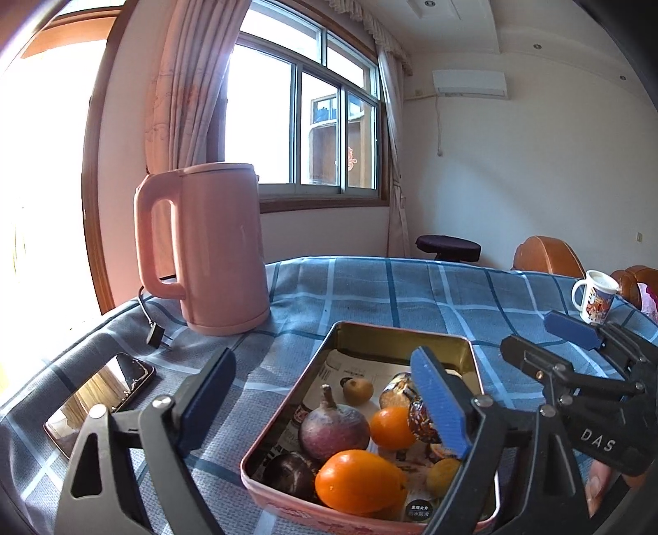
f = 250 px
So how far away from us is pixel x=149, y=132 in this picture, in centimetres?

About 63.6cm.

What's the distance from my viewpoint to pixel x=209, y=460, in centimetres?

About 13.8cm.

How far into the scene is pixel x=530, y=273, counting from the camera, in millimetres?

About 405mm from the camera.

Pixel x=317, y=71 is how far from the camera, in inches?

Depth: 50.8in.

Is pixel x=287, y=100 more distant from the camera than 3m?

No

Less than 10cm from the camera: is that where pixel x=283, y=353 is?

No

